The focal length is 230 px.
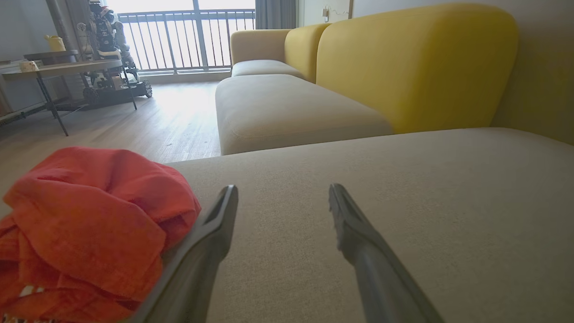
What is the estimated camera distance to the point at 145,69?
3536 mm

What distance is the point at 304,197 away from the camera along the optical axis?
12.63 inches

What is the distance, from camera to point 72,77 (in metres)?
2.438

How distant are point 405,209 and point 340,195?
0.798ft

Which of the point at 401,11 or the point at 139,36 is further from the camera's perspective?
the point at 139,36

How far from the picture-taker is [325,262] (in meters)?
0.231

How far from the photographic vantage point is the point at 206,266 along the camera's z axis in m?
0.069

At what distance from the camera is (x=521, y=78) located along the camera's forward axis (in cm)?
69.4

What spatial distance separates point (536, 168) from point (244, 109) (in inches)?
30.25

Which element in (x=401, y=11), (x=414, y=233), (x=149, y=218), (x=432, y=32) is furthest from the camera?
(x=401, y=11)

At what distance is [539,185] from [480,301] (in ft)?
0.898

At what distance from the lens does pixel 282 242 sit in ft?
0.830

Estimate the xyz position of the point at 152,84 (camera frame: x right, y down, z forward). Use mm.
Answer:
(-2049, -1182, 3468)

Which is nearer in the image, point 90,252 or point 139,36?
point 90,252

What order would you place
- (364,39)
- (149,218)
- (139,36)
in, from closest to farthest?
(149,218), (364,39), (139,36)

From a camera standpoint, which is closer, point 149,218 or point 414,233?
point 149,218

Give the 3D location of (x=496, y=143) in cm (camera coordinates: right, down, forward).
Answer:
(45.2, -3.8, 49.1)

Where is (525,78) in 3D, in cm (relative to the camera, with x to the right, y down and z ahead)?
(72.4, -25.3, 68.3)

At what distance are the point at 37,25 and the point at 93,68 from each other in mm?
1612

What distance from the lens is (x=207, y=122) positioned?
1829 millimetres

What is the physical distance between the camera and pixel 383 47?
0.885m

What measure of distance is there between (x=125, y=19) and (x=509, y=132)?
4384 mm

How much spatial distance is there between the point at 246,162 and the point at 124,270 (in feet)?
0.920
